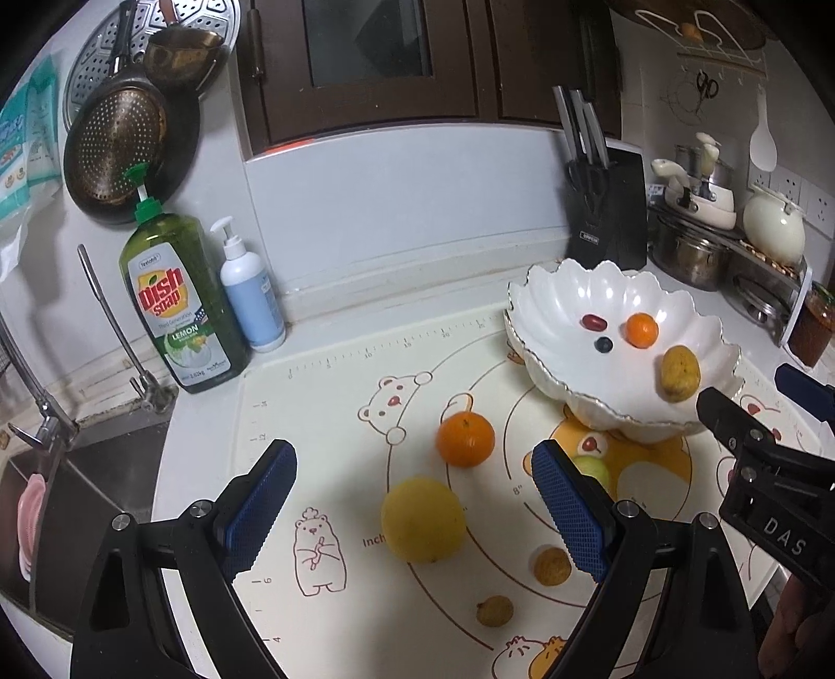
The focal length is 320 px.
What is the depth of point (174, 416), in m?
0.326
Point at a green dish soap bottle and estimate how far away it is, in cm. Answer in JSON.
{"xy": [181, 303], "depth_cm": 28.6}
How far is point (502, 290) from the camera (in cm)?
47.1
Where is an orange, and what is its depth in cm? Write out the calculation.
Position in the image: (465, 439)
Opposite edges: (465, 411), (465, 467)
Span in pixels = 467 - 411 = 56 px
True span ≈ 4.4 cm
Depth = focal length * true span / span in pixels = 320 * 4.4 / 56 = 25.1 cm
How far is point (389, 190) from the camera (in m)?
0.407
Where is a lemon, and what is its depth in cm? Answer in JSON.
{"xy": [424, 524], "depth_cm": 16.9}
